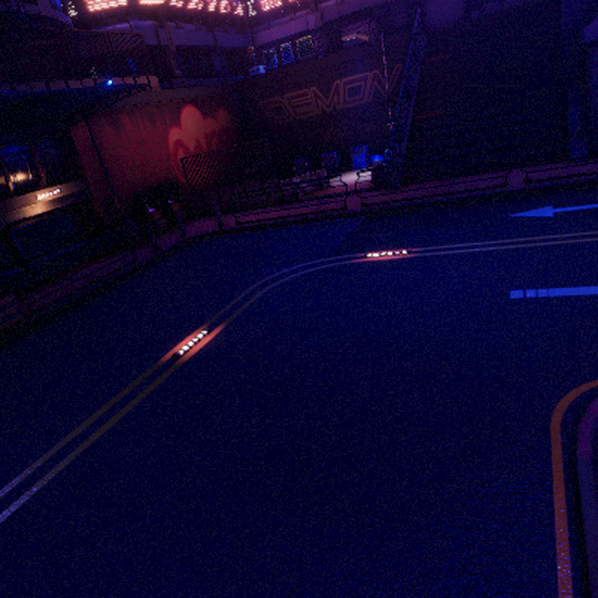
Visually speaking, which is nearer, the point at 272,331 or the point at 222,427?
the point at 222,427

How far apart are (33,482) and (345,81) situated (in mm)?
27293

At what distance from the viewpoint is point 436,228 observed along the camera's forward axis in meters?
14.0

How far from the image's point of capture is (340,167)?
29.4m

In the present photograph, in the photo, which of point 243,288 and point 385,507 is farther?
point 243,288

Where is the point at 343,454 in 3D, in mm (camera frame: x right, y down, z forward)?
(531, 1876, 5541)

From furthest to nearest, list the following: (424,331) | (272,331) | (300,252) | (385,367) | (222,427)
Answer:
(300,252) → (272,331) → (424,331) → (385,367) → (222,427)

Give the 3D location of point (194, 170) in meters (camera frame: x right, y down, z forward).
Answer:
(-5.27, -6.24, 24.71)

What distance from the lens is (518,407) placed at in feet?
18.8

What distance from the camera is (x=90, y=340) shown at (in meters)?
11.3

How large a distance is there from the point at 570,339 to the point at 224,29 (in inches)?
1209

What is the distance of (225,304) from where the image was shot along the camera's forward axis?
459 inches

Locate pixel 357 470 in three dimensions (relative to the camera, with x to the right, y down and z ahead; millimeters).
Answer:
(655, 1961, 5227)

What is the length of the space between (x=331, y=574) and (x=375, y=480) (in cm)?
124

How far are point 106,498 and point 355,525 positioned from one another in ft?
10.4

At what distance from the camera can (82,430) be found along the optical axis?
733 centimetres

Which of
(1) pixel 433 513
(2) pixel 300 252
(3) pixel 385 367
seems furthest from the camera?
(2) pixel 300 252

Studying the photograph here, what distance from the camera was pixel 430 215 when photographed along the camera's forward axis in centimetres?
1559

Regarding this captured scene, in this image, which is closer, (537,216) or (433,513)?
(433,513)

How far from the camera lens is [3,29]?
18691 millimetres

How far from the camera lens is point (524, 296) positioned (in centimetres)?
864

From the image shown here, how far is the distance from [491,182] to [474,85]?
753cm

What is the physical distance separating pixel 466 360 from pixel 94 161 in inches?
736
